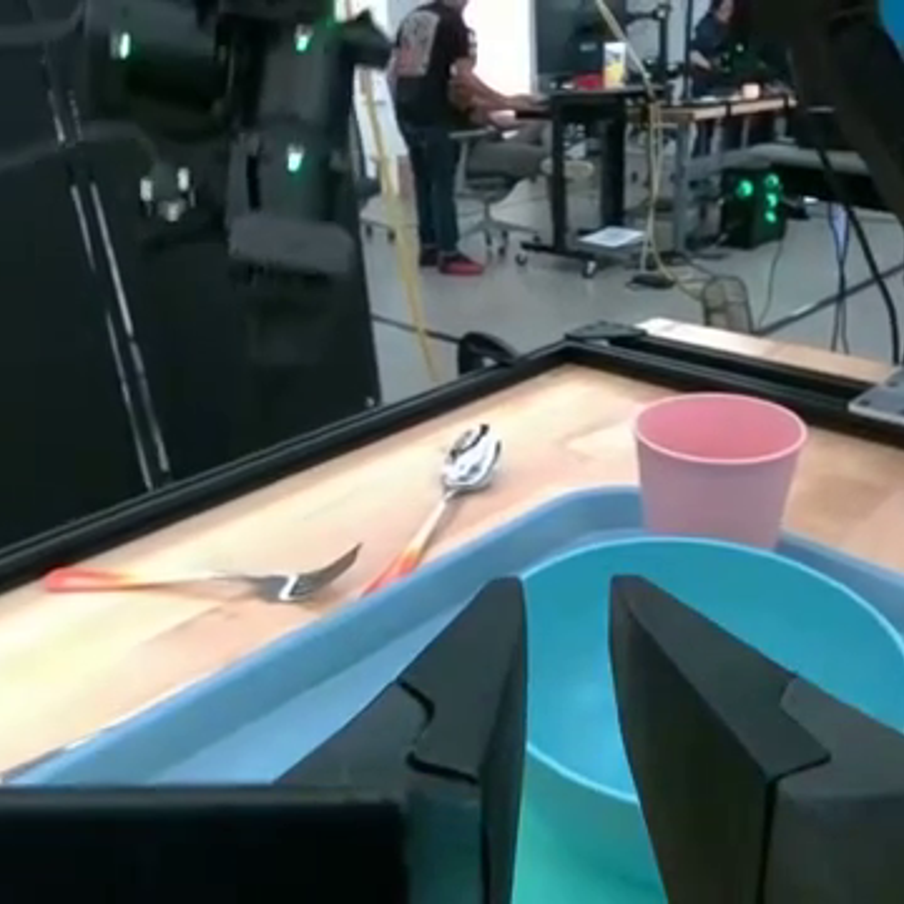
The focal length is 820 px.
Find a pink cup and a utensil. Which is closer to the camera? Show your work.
Pink cup: pixel (754, 428), depth ≈ 41.6 cm
Utensil: pixel (290, 586), depth ≈ 48.7 cm
Compare the depths: 41.6 < 48.7
Closer: pink cup
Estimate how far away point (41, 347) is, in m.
1.93
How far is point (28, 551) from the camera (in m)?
0.51
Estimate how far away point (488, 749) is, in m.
0.06
